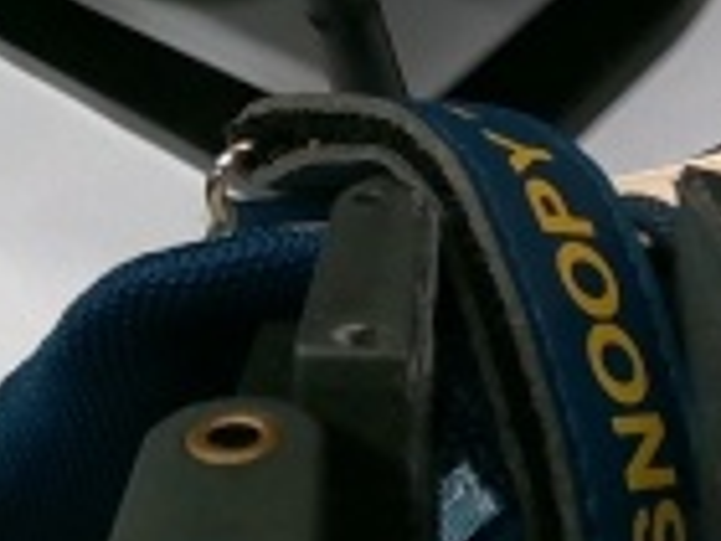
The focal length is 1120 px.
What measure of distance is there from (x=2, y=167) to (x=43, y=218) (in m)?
0.035

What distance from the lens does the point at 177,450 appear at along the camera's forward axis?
6.9 cm

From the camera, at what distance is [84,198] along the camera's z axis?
33.7cm

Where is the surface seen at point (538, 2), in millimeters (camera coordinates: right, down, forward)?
(55, -83, 337)

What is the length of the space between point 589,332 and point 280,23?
295 millimetres

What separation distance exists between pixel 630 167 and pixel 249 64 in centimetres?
13.5

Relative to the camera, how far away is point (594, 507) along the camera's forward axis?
8.5 centimetres

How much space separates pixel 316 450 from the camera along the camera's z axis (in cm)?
6.9

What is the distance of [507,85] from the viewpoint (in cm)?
30.2

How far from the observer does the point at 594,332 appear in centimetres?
9.1

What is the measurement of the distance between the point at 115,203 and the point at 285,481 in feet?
0.904

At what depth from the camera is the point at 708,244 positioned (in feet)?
0.298

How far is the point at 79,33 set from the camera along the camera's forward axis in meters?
0.379

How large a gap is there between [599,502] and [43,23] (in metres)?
0.347

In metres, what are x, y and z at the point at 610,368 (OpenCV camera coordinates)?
(0.020, 0.008, 0.090)

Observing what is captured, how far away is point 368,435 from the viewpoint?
7.5 cm

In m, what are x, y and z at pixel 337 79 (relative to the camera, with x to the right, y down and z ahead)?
(-0.005, -0.042, 0.247)
